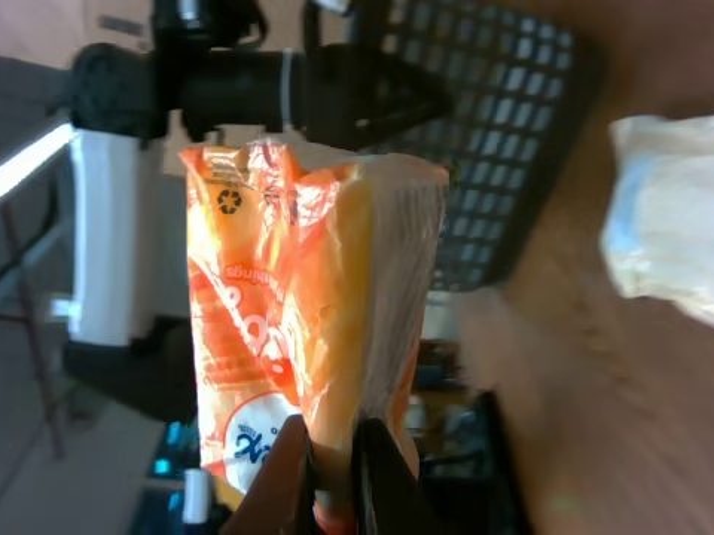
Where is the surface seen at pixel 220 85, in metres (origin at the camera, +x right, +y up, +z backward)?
(-0.101, 0.135, -0.355)

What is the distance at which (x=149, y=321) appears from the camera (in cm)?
43.1

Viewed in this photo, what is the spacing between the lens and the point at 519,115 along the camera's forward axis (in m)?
0.523

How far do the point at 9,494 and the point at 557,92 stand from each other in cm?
498.4

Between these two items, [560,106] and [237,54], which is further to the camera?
[560,106]

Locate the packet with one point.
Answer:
(280, 297)

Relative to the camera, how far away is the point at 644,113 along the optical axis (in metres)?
0.437

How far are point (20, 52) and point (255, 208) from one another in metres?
0.939

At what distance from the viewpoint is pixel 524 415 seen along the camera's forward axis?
0.542 m

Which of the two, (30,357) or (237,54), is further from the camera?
(30,357)

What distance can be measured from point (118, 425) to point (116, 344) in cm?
463.0

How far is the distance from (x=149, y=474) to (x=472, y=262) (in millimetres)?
4505

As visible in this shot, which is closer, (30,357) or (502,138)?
(502,138)

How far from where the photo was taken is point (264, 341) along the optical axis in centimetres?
9.7

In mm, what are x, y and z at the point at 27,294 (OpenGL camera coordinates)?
(-2578, -216, -3708)

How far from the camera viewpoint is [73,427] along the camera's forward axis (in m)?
4.260

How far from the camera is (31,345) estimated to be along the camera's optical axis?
154.76 inches

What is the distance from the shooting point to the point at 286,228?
0.262ft
